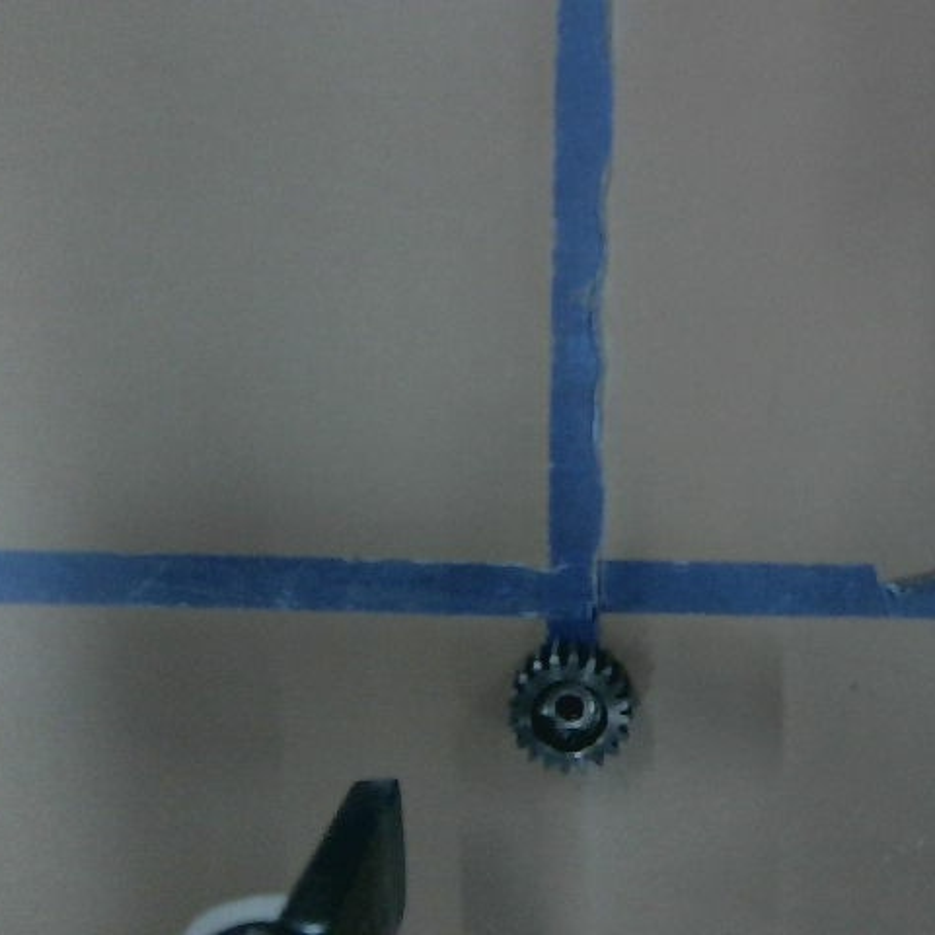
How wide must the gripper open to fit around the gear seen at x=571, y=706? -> 2.1 cm
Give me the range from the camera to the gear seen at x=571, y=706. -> 16.2 cm
